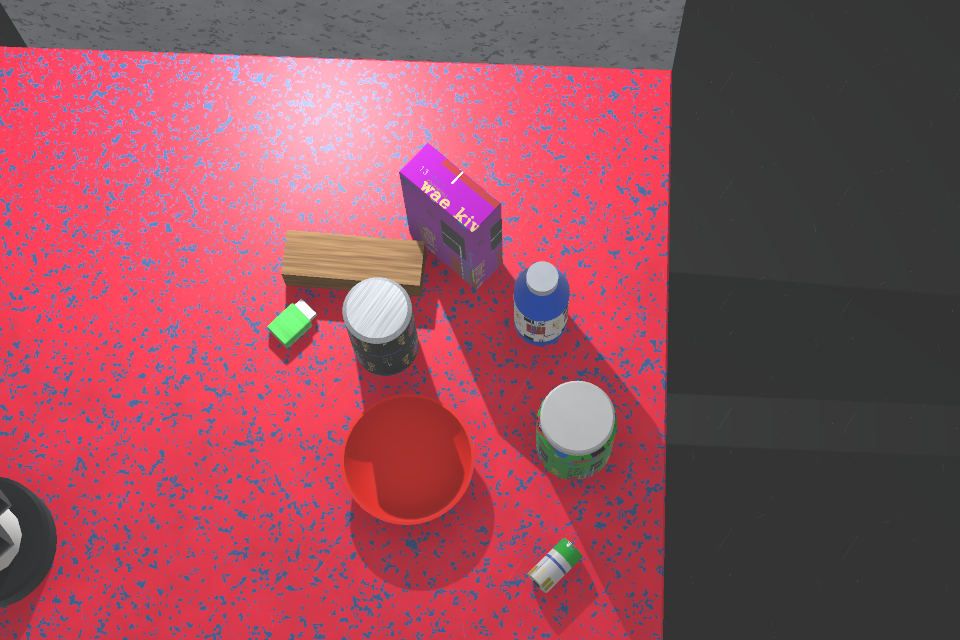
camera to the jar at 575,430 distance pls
About 1.54 m.

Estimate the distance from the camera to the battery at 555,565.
About 1.59 m.

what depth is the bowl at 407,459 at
About 1.65 m.

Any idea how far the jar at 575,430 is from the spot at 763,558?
About 1.04 m.

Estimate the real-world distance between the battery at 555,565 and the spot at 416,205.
About 0.37 m.

